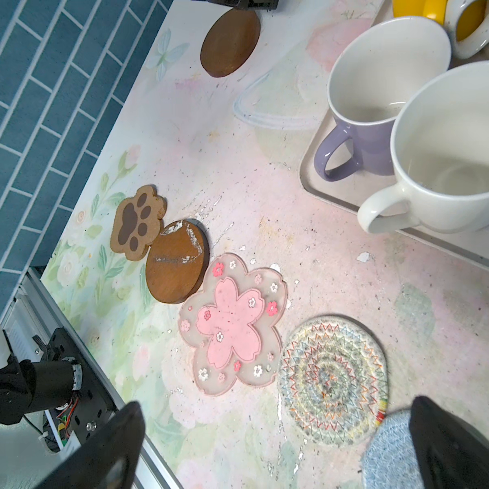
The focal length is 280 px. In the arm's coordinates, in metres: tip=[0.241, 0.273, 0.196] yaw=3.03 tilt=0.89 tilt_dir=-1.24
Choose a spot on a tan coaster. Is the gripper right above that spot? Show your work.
Tan coaster: pixel (137, 225)
Going straight down, the gripper lands at: (365, 374)
Error right in the picture ~ -0.331 m
Error up in the picture ~ 0.201 m
Picture right, in the arm's axes = (cos(yaw), sin(yaw)) = (cos(3.03), sin(3.03)) = (-0.994, 0.111)
Picture up, in the arm's axes = (-sin(yaw), cos(yaw)) = (-0.111, -0.994)
Move = error right * picture right + error up * picture up = -0.331 * (-0.994, 0.111) + 0.201 * (-0.111, -0.994) = (0.307, -0.237) m
Target = tip + move = (0.241, 0.273) + (0.307, -0.237) = (0.548, 0.036) m
Distance to move = sqrt(0.307**2 + (-0.237)**2) = 0.388 m
Lined up (within 0.02 m)? 0.388 >= 0.02, so no
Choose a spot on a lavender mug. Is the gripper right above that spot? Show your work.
Lavender mug: pixel (398, 55)
Going straight down, the gripper lands at: (365, 374)
Error right in the picture ~ 0.066 m
Error up in the picture ~ 0.240 m
Picture right, in the arm's axes = (cos(yaw), sin(yaw)) = (cos(3.03), sin(3.03)) = (-0.994, 0.111)
Picture up, in the arm's axes = (-sin(yaw), cos(yaw)) = (-0.111, -0.994)
Move = error right * picture right + error up * picture up = 0.066 * (-0.994, 0.111) + 0.240 * (-0.111, -0.994) = (-0.092, -0.231) m
Target = tip + move = (0.241, 0.273) + (-0.092, -0.231) = (0.149, 0.042) m
Distance to move = sqrt((-0.092)**2 + (-0.231)**2) = 0.249 m
Lined up (within 0.02 m)? 0.249 >= 0.02, so no
